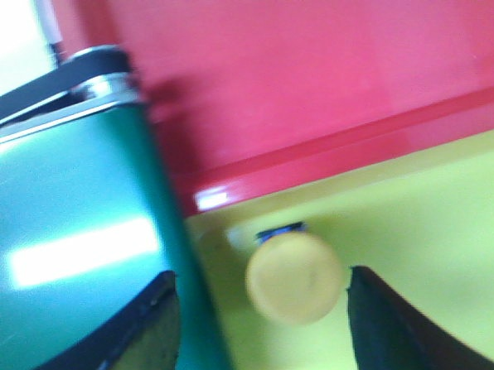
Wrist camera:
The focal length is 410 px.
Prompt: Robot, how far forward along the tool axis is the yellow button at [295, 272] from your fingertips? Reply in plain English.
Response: To be level with the yellow button at [295, 272], the gripper must still advance 43 mm.

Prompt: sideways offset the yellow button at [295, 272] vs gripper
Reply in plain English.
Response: The left/right gap between the gripper fingers and the yellow button at [295, 272] measures 10 mm right.

